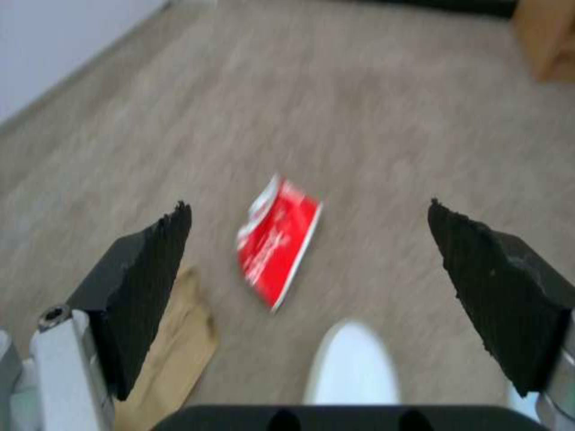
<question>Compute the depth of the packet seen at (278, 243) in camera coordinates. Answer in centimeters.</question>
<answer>approx. 42.0 cm</answer>
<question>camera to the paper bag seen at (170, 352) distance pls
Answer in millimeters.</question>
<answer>approx. 326 mm</answer>
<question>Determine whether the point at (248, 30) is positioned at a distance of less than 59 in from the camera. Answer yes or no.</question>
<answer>yes</answer>
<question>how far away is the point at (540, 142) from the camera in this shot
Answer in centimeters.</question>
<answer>approx. 57.5 cm</answer>
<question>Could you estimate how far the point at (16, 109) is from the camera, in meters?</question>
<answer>approx. 0.631 m</answer>
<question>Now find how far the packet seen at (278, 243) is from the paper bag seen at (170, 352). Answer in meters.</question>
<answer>approx. 0.174 m</answer>
